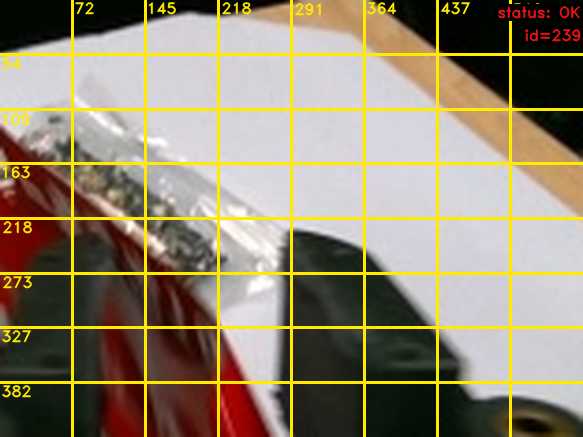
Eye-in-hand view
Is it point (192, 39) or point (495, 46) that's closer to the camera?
point (192, 39)
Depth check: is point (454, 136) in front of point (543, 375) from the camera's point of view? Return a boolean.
False
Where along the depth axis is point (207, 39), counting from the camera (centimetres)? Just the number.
60.8
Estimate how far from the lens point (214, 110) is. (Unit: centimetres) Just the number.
54.5
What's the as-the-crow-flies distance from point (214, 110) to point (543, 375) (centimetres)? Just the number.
25.6
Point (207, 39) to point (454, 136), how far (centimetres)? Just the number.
18.9
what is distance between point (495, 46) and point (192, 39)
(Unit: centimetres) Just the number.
133.7
